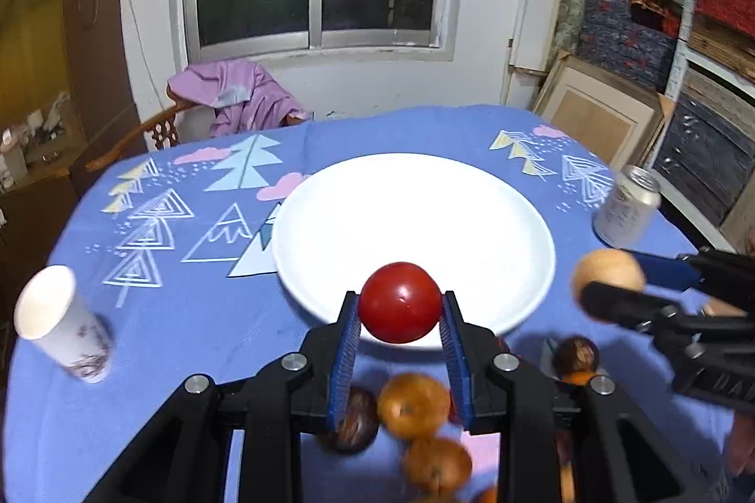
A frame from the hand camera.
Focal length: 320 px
depth at the purple cloth at (249,101) - 86.9 centimetres
the drink can z-depth - 28.8 centimetres
